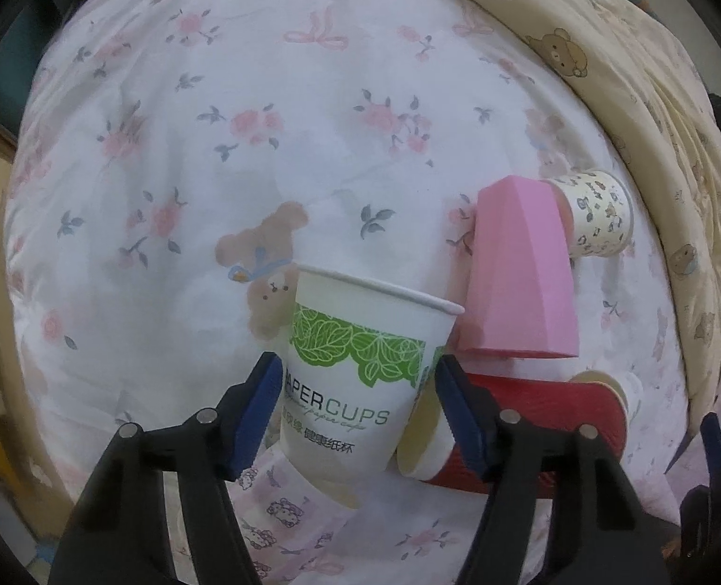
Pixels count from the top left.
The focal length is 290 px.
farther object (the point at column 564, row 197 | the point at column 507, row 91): the point at column 507, row 91
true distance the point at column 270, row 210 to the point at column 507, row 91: 0.225 m
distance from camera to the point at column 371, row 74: 0.155 m
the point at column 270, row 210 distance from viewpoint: 0.141 m
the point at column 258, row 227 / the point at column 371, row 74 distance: 0.129 m
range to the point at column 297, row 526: 0.086 m
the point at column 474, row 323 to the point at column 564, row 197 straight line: 0.094 m
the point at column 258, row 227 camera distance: 0.139 m
